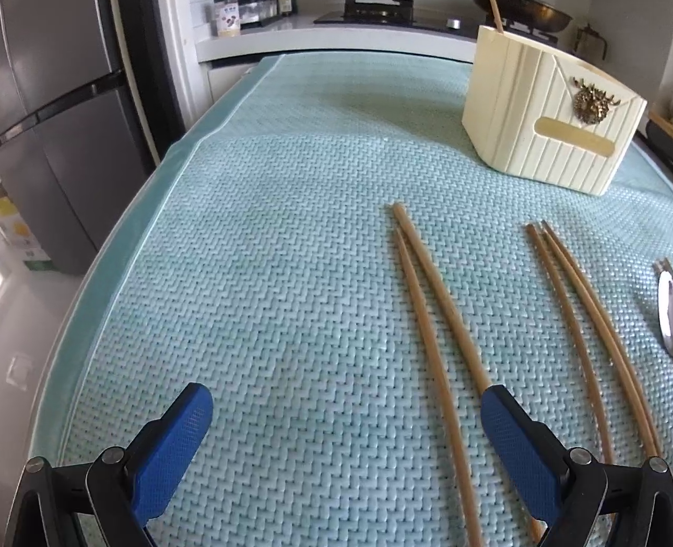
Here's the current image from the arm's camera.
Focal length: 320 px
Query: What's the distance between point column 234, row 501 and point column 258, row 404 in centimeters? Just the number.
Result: 4.8
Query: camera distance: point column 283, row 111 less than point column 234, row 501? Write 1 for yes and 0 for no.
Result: 0
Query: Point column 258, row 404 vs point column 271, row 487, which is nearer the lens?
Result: point column 271, row 487
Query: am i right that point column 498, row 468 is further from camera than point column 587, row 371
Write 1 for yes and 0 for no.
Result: 0
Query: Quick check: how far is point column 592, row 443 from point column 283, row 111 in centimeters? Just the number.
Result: 41.2
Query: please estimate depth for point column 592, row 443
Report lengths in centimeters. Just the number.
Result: 11.1
